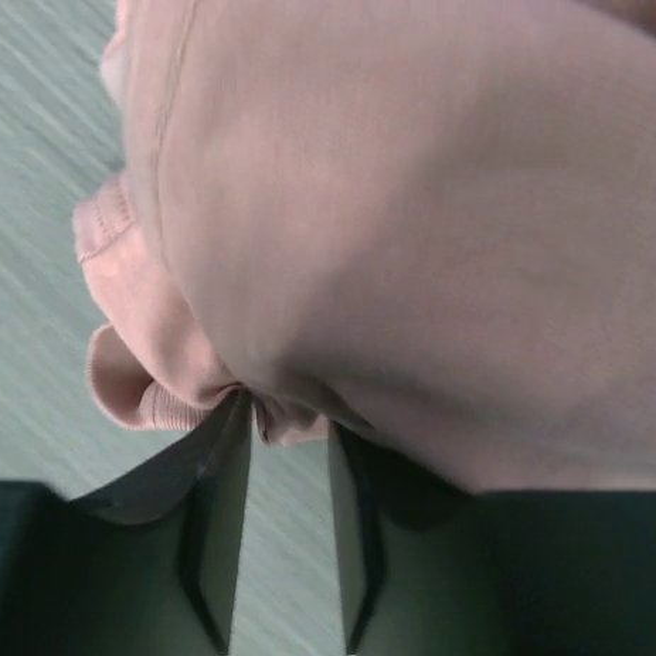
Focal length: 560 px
the pink cloth located at (447, 225) lateral offset	right by 3.0 centimeters
